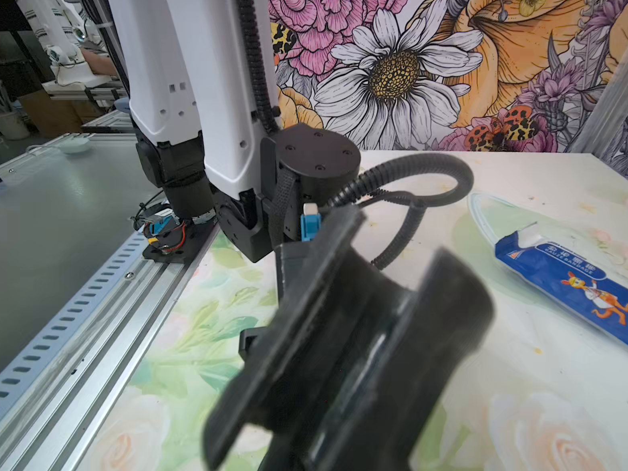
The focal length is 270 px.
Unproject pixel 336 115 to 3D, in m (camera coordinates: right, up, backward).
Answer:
(0.054, 0.250, -0.615)

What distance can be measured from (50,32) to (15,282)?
90.9 cm

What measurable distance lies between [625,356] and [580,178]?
1.212ft

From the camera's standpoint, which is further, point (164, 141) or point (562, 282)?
point (164, 141)

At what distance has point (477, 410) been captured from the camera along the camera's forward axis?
216 mm

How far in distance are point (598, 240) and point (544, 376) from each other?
25.8 centimetres

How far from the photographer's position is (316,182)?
0.172m

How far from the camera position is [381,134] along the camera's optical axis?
24.52 inches

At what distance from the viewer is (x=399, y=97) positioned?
22.57 inches

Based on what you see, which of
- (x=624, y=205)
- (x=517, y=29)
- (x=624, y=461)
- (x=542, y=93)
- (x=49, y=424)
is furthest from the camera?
(x=542, y=93)

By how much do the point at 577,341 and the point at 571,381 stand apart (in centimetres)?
4.7

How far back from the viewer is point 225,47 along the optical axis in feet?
0.589

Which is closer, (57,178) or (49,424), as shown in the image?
(49,424)

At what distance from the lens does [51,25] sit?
89.1 cm

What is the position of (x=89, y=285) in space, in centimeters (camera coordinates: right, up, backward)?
(-27.9, -5.9, -35.5)

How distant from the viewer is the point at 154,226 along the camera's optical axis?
0.414 meters

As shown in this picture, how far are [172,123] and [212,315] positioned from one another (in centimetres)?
20.5

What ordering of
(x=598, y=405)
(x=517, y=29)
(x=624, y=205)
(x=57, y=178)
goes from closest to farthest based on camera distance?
(x=598, y=405), (x=624, y=205), (x=517, y=29), (x=57, y=178)

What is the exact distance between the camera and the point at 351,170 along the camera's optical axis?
0.590 feet

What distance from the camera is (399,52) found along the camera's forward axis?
529mm

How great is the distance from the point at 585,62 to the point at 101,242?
2.916ft

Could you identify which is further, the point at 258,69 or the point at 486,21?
the point at 486,21

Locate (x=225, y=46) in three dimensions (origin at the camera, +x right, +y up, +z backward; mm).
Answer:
(-55, 110, -179)
